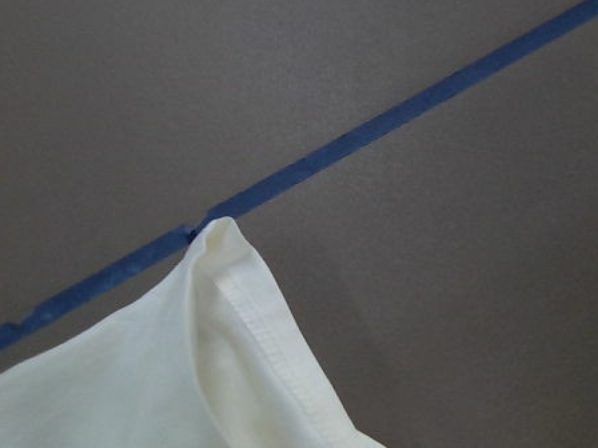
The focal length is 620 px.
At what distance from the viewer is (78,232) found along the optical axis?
0.27 metres

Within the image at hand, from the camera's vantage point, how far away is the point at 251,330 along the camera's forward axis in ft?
0.73

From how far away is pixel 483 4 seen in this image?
29.0cm

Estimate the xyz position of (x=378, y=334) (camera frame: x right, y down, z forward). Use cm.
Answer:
(3.0, 4.1, 22.9)

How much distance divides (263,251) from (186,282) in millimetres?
35

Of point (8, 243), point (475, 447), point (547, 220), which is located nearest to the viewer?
point (475, 447)

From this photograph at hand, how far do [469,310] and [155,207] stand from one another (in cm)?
13.7

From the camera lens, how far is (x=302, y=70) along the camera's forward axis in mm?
290

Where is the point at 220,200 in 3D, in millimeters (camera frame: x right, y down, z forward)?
(-33, -10, 265)

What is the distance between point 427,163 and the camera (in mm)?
257

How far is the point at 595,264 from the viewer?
0.23 m

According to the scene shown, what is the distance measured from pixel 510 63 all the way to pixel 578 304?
4.50 inches

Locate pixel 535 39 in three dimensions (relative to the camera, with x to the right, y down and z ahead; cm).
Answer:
(10.8, -8.4, 27.7)

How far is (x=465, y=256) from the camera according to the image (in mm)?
237

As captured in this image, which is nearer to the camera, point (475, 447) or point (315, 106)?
point (475, 447)

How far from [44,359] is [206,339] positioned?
6.4 centimetres

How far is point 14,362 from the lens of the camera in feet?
0.81

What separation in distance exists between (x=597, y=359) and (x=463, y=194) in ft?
0.26

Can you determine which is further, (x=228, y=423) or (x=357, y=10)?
(x=357, y=10)

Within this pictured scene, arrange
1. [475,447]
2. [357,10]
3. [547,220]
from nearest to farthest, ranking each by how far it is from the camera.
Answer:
[475,447] → [547,220] → [357,10]

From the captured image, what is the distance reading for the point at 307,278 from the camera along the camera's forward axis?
0.798 ft

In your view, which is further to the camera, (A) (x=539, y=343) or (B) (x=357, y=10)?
(B) (x=357, y=10)

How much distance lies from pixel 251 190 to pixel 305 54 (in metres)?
0.08
